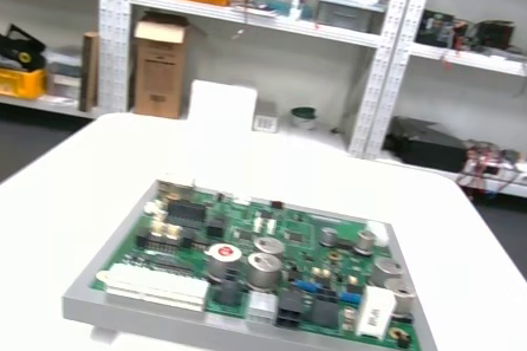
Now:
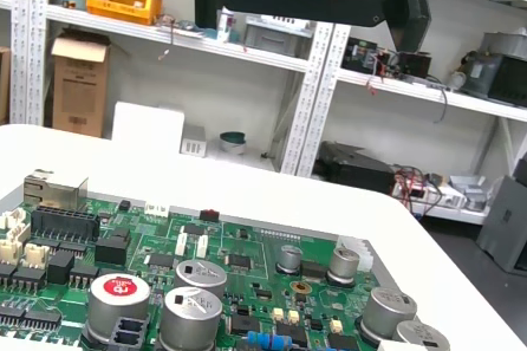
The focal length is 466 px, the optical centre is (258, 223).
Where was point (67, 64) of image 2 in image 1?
[149, 46]
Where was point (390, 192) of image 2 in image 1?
[461, 168]
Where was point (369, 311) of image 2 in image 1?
[374, 272]
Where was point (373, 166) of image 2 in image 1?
[445, 141]
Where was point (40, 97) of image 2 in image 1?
[125, 77]
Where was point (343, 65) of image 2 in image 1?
[416, 39]
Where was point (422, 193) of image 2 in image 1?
[497, 170]
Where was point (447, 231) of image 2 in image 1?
[522, 209]
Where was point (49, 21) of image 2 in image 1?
[132, 6]
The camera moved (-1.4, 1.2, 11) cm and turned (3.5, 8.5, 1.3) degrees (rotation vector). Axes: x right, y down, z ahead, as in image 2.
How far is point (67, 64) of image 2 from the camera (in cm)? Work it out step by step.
In image 1: (149, 46)
Lens distortion: small
Without the rotation = (149, 46) rotated by (-3.5, -8.5, -1.3) degrees = (72, 74)
Disparity in y = 74 - 64 = 10 px
Pixels from centre = 74 - 223 = -149 px
Depth = (focal length * move down - pixels from centre * move ahead) / disparity = (466 * 1.2 - (-149) * 11) / 10 = (559.2 - (-1639)) / 10 = 2198.2 / 10 = 219.8 cm
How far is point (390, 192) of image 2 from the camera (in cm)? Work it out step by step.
In image 1: (461, 168)
Lens distortion: small
Without the rotation = (461, 168) rotated by (-3.5, -8.5, -1.3) degrees = (381, 195)
Disparity in x = 381 - 390 = -9 px, too small to triangulate
Estimated depth ~ 271.9 cm
